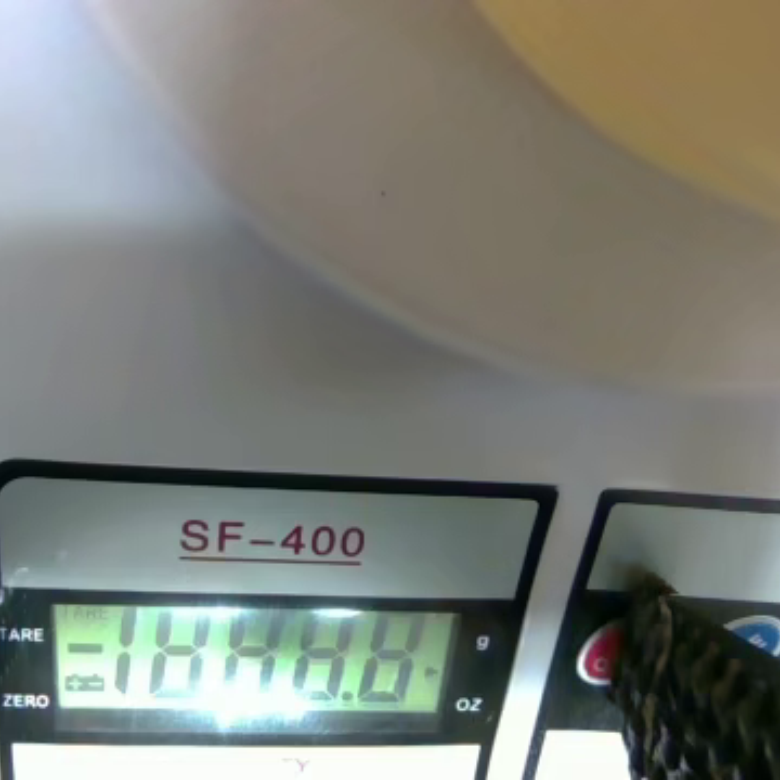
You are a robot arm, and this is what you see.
Asked which side of the red button near (601,651) the display is on, which answer would be a lie, right or left? -> right
If the camera image is displayed rotated a half-turn, which side, right or left, would the red button near (601,651) be on relative to the display? -> left
